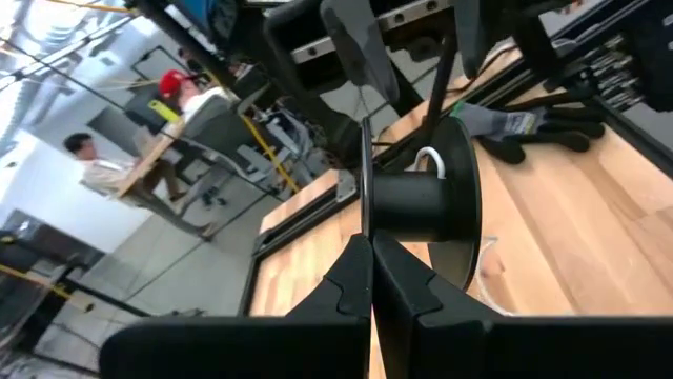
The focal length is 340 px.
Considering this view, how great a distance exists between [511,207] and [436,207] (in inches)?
14.51

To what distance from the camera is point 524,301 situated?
369 mm

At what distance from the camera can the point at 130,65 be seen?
13.021ft

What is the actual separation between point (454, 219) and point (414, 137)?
55.5 centimetres

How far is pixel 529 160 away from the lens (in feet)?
1.563

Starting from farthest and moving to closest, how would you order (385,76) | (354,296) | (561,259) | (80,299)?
(80,299) > (561,259) > (385,76) > (354,296)

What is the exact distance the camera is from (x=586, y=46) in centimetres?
51.2

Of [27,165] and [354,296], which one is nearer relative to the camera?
[354,296]

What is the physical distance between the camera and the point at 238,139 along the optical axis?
212.4 centimetres

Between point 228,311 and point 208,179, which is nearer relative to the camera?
point 228,311

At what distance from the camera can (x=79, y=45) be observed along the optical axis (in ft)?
12.095

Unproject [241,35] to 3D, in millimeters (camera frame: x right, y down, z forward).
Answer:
(-135, -218, 468)

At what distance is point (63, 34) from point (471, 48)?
15.937ft

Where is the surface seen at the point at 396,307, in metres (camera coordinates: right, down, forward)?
(0.012, 0.025, 0.072)

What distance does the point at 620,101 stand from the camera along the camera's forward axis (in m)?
0.582

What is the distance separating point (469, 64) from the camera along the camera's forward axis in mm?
165

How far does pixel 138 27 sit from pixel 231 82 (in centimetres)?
385.3
